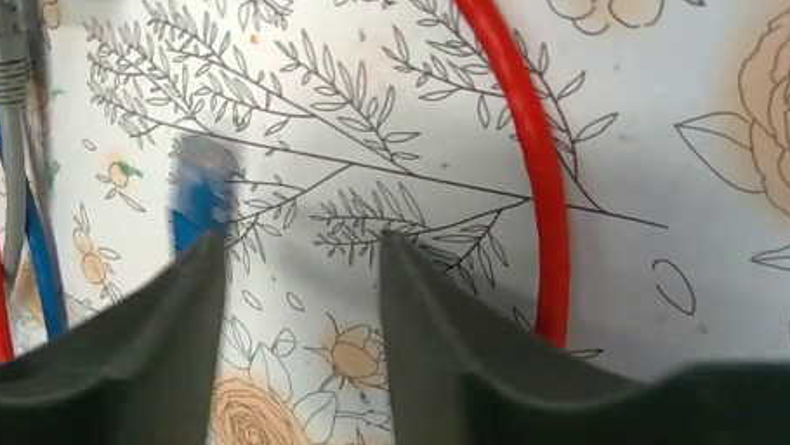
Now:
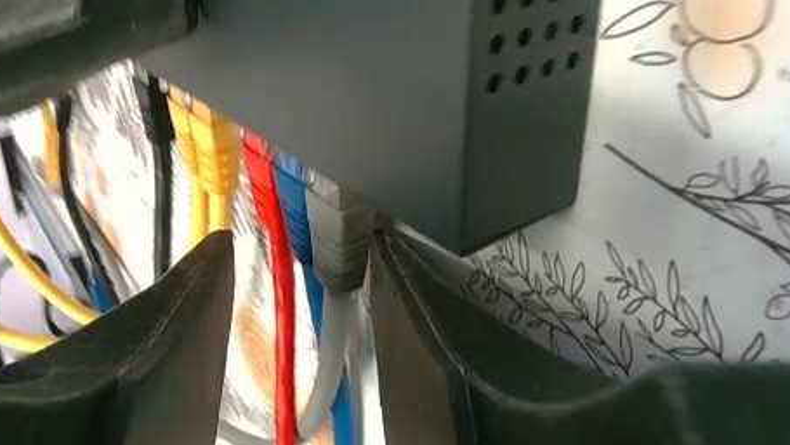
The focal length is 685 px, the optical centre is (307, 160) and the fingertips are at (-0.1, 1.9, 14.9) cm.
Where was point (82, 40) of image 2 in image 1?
out of view
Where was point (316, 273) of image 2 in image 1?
out of view
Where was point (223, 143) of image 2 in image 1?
out of view
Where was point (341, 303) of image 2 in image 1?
[12, 115]
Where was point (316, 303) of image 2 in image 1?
out of view
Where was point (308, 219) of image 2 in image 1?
out of view
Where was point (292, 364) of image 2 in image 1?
out of view
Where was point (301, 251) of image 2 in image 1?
out of view
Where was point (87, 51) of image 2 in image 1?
out of view
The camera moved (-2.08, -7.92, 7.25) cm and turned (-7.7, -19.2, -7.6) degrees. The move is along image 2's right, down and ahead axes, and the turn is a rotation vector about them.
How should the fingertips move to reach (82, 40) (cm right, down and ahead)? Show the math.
Same point in image 1: out of view, so can't triangulate
Estimated depth ≈ 15.0 cm
Right of the camera = (x - centre x) × depth / focal length = (82 - 307) × 15.0 / 685 = -4.9 cm
Down from the camera = (y - centre y) × depth / focal length = (40 - 160) × 15.0 / 685 = -2.6 cm
From the fingertips = (right, down, depth) - fingertips = (-4.9, -2.6, 15.0) - (-0.1, 1.9, 14.9) = (-4.8, -4.5, 0.1) cm
Is that point where the fingertips would close? no
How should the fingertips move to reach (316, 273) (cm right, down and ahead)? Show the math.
Same point in image 1: out of view, so can't triangulate
Estimated depth ≈ 14.7 cm
Right of the camera = (x - centre x) × depth / focal length = (316 - 307) × 14.7 / 685 = 0.2 cm
Down from the camera = (y - centre y) × depth / focal length = (273 - 160) × 14.7 / 685 = 2.4 cm
From the fingertips = (right, down, depth) - fingertips = (0.2, 2.4, 14.7) - (-0.1, 1.9, 14.9) = (0.3, 0.5, -0.2) cm
Is that point where the fingertips would close? yes
